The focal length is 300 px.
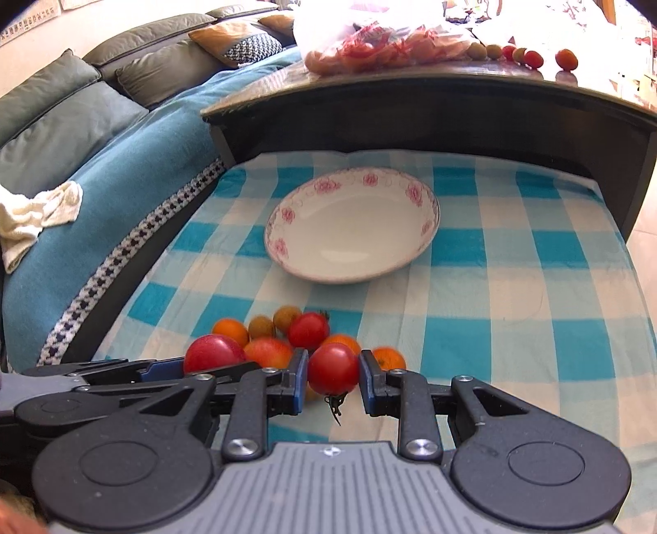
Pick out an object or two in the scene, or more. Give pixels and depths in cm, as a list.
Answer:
- dark raised counter [431, 111]: 30.7 cm
- small red tomato [334, 368]: 12.8 cm
- blue-and-white checked cloth [513, 296]: 23.6 cm
- plum [212, 353]: 18.0 cm
- teal-covered sofa [103, 173]: 32.4 cm

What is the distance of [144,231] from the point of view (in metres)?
0.36

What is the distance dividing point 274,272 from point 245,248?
2.58 inches

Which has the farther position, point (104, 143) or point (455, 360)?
point (104, 143)

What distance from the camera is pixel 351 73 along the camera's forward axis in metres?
0.30

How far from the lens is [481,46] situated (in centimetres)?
27.9

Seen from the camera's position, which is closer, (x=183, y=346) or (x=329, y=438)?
(x=329, y=438)

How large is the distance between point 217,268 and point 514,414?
1.134 ft

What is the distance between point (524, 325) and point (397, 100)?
28.2cm

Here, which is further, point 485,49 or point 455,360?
point 485,49

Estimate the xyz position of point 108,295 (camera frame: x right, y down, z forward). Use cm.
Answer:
(-28.1, 1.2, 31.1)

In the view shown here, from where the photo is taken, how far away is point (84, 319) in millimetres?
274

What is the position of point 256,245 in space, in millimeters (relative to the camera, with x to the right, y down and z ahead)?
(-91, -50, 365)

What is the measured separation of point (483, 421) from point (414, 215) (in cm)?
28.3

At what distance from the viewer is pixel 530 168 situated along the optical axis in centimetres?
29.8

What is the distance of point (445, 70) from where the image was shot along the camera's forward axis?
0.25m

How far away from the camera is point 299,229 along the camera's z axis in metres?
0.35

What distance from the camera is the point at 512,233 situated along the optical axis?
0.28 meters
